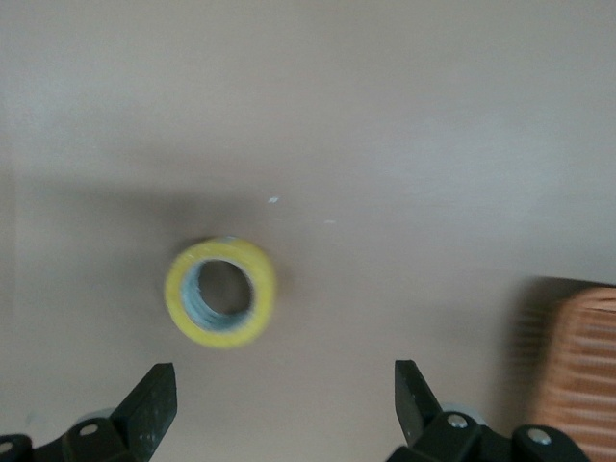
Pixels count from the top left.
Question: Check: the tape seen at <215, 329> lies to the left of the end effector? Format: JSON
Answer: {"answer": true}

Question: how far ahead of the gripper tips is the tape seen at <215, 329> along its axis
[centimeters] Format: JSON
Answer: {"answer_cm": 22.0}

